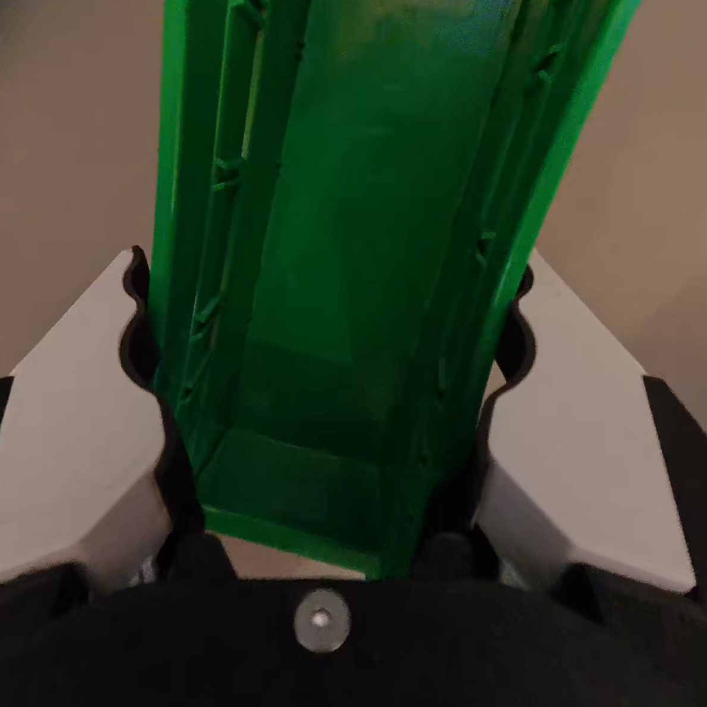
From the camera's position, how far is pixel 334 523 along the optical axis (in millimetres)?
207

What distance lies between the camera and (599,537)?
0.219ft

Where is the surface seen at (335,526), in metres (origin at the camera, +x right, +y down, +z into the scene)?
(-0.008, 0.067, 0.207)

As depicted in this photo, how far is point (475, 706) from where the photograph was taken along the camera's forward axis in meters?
0.049

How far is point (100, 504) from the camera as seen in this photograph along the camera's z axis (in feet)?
0.216

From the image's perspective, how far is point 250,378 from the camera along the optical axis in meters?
0.214

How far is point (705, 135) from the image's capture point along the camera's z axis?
7.58 inches

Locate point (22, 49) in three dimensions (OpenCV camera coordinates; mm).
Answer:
(-142, -130, 181)

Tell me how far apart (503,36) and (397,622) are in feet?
0.584

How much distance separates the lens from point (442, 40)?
0.158 metres

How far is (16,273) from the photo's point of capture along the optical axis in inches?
9.01

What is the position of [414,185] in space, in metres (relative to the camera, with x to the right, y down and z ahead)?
(0.023, -0.066, 0.178)

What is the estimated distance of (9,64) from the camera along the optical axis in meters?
0.183
